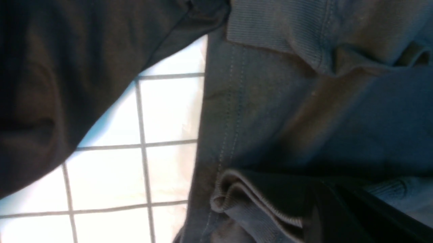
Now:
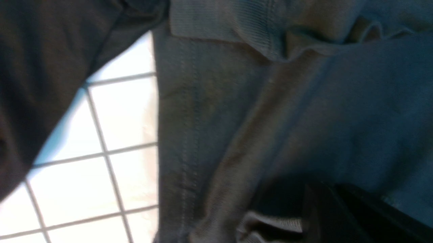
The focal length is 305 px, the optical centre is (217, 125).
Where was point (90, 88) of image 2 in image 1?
[140, 81]
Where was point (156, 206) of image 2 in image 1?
[184, 202]
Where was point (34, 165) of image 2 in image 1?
[77, 148]
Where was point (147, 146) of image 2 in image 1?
[184, 142]
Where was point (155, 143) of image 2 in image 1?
[194, 141]
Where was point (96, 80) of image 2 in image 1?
[147, 75]
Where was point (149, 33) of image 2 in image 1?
[205, 36]
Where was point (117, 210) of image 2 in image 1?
[145, 201]
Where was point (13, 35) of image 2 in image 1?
[80, 23]
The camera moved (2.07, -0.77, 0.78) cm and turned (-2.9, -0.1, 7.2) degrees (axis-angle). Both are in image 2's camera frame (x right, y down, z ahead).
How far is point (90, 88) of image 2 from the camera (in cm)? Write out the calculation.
In image 1: (140, 81)
Lens distortion: small
Corrected for the turn = (140, 81) rotated by (2.9, 0.1, -7.2) degrees = (134, 75)
Disparity in x = 134 - 90 = 44 px
Pixels from centre = 134 - 217 = -83 px
Depth = (focal length * move right - pixels from centre * move ahead) / disparity = (305 * 2.07 - (-83) * 0.78) / 44 = (631.35 - (-64.74)) / 44 = 696.09 / 44 = 15.8 cm
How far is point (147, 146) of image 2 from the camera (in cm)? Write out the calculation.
In image 1: (184, 142)
Lens distortion: small
Corrected for the turn = (184, 142) rotated by (2.9, 0.1, -7.2) degrees = (186, 131)
Disparity in x = 186 - 147 = 39 px
Pixels from centre = 186 - 217 = -31 px
Depth = (focal length * move right - pixels from centre * move ahead) / disparity = (305 * 2.07 - (-31) * 0.78) / 39 = (631.35 - (-24.18)) / 39 = 655.53 / 39 = 16.8 cm
